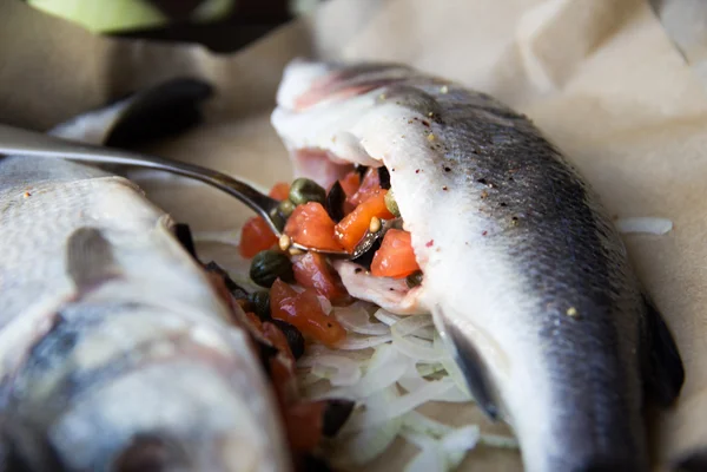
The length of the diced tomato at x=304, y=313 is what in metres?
0.021 meters
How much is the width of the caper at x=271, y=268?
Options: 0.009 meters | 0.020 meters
0.009 meters
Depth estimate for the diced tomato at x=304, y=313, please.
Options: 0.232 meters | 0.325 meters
0.232 meters
